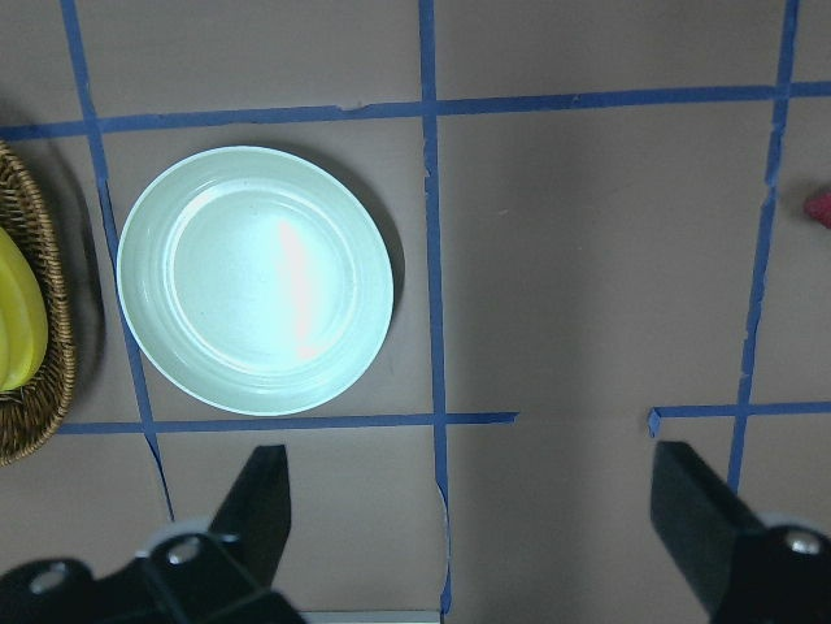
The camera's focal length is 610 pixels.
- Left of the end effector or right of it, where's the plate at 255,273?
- For the plate at 255,273, it's left.
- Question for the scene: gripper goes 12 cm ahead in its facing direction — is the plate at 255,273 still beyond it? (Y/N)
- Y
